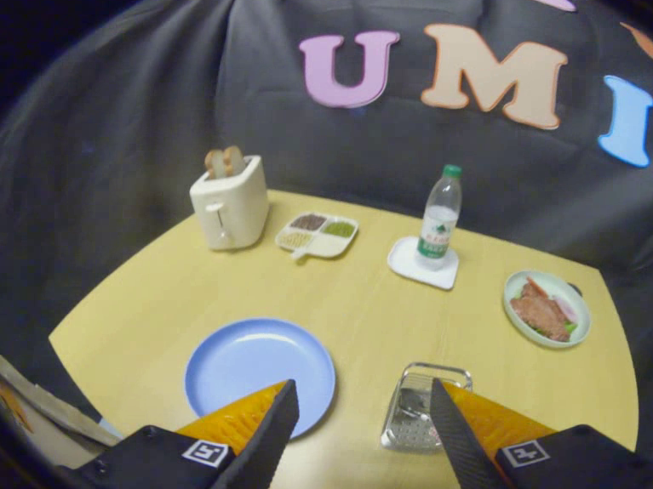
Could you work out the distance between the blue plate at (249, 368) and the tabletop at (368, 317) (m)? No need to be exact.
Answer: about 0.21 m
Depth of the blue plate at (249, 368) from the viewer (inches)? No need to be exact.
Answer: about 14 in
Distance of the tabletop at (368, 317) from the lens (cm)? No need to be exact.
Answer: about 43 cm
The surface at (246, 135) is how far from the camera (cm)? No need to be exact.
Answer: about 89 cm
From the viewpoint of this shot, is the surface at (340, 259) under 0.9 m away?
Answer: yep
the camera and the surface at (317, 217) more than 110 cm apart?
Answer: nope
